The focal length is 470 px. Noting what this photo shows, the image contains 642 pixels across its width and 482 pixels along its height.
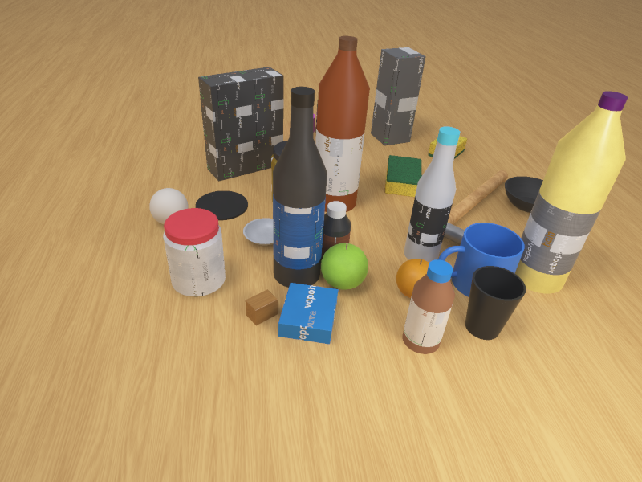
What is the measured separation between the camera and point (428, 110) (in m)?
1.375

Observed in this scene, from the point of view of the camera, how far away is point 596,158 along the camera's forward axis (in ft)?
2.060

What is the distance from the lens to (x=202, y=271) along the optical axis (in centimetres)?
68.5

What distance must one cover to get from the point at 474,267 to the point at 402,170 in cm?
34.4

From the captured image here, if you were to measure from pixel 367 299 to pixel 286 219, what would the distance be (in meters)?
0.182

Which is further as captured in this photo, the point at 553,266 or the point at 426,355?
the point at 553,266

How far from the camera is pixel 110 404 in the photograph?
566 millimetres

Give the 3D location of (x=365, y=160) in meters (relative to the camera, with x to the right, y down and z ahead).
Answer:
(0.104, -0.188, 1.104)

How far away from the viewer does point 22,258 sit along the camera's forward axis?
765 mm

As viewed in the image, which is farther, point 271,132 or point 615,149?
point 271,132

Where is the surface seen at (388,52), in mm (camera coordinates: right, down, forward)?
(154, -427, 1076)

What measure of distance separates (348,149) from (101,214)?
46.8 centimetres

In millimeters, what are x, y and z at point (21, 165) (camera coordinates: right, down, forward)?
(-630, -158, 996)

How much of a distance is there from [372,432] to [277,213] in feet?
1.033

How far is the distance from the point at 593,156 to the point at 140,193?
78.3 cm

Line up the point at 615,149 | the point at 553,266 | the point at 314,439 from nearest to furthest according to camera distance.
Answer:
the point at 314,439 → the point at 615,149 → the point at 553,266

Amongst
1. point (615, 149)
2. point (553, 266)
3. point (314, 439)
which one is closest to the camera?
point (314, 439)

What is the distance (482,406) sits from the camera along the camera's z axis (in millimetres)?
592

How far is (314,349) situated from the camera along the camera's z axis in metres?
0.650

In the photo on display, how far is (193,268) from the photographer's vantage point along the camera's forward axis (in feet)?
2.221

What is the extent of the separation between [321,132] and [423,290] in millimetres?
369

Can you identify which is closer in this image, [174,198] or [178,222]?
[178,222]

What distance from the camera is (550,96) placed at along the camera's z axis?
5.017ft
